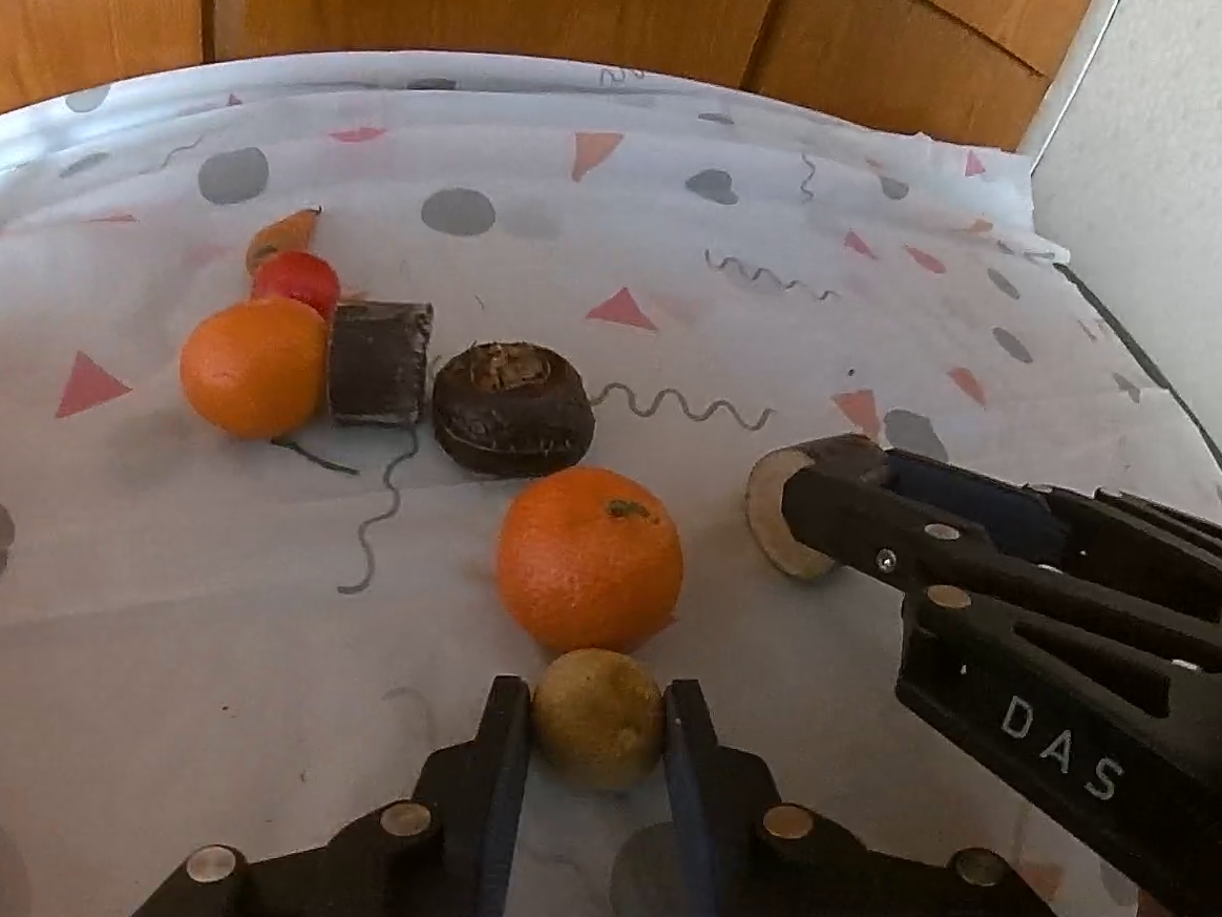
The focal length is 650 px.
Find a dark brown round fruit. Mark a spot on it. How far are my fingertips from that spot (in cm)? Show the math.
Where the fingertips would meet: pixel (590, 694), depth ≈ 13.1 cm
Dark brown round fruit: pixel (512, 413), depth ≈ 15.4 cm
Ahead = object depth − fingertip depth = 15.4 − 13.1 = 2.3 cm
Right of the fingertips ≈ -1.9 cm
Down from the fingertips ≈ -6.2 cm
Distance = √(ahead² + right² + down²) = √(2.3² + (-1.9)² + (-6.2)²) = 6.9 cm
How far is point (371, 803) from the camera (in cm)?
10.8
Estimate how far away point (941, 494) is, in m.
0.15
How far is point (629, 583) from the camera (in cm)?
12.2
